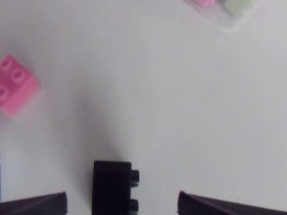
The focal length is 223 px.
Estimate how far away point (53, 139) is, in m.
0.144
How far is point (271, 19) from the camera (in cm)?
19.4
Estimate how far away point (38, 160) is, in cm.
14.0
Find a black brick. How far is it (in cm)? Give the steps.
Position in the image: (113, 191)
Endpoints: (93, 191), (131, 192)
Apparent span = √((131 - 93)² + (192 - 191)²) = 38 px
True span ≈ 1.9 cm
Distance from the camera = focal length · true span / apparent span = 223 · 1.9 / 38 = 11.2 cm
